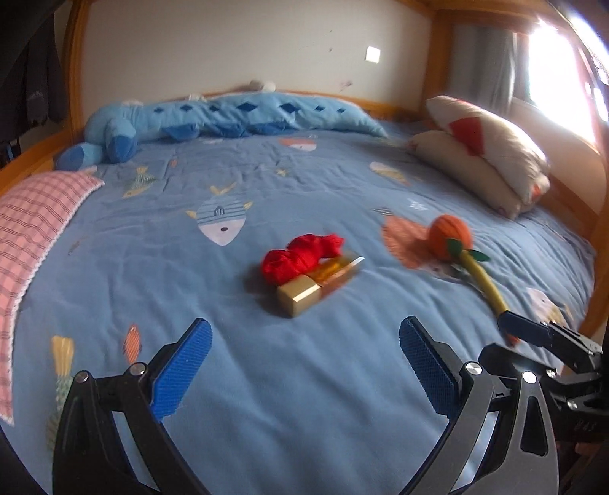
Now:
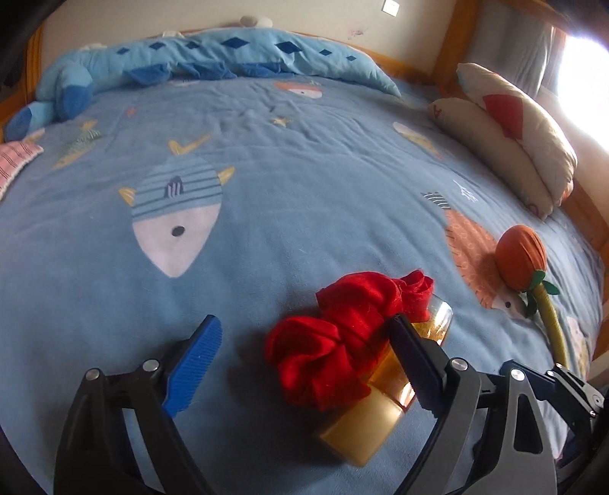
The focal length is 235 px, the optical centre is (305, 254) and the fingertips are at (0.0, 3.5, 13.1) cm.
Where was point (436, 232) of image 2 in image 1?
[372, 227]
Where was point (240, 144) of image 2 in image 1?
[255, 188]
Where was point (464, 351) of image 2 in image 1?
[378, 284]
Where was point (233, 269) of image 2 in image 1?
[251, 242]
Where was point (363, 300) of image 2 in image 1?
[303, 244]
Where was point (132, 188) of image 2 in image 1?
[194, 211]
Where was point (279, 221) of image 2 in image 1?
[275, 225]
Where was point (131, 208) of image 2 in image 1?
[196, 220]
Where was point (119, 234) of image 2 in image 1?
[191, 230]
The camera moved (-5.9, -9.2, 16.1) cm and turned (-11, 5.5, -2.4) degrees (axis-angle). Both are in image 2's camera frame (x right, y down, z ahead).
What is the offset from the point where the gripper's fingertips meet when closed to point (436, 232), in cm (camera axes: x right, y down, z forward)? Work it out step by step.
In image 1: (372, 227)
Lens distortion: too large to triangulate
Estimated depth ≈ 22.5 cm
Right of the camera ≈ 14.1 cm
Down from the camera ≈ -2.3 cm
From the fingertips = (right, down, depth) - fingertips = (14.1, -2.3, 22.5) - (0.0, 3.5, 13.1) = (14.1, -5.8, 9.4) cm
Is that point where the fingertips would close? no
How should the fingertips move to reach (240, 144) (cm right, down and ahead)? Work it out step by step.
In image 1: (255, 188)
Lens distortion: too large to triangulate
Estimated depth ≈ 27.2 cm
Right of the camera ≈ -8.4 cm
Down from the camera ≈ -14.3 cm
From the fingertips = (right, down, depth) - fingertips = (-8.4, -14.3, 27.2) - (0.0, 3.5, 13.1) = (-8.4, -17.8, 14.1) cm
Is that point where the fingertips would close? no
